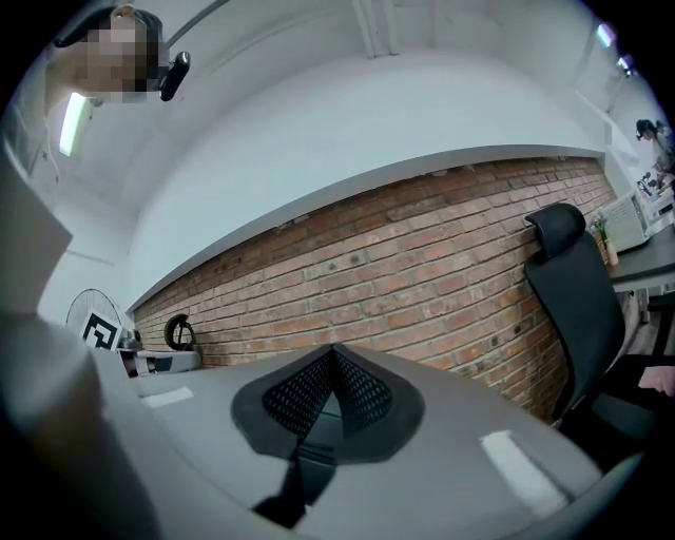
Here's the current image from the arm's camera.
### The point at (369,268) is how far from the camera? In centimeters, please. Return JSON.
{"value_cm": 53}

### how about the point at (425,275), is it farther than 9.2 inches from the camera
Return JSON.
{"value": true}

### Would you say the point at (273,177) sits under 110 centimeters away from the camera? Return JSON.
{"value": true}

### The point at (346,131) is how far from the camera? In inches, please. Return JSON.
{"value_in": 19}

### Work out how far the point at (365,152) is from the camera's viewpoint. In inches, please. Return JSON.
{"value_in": 18}

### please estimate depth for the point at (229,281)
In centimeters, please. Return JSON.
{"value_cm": 69}

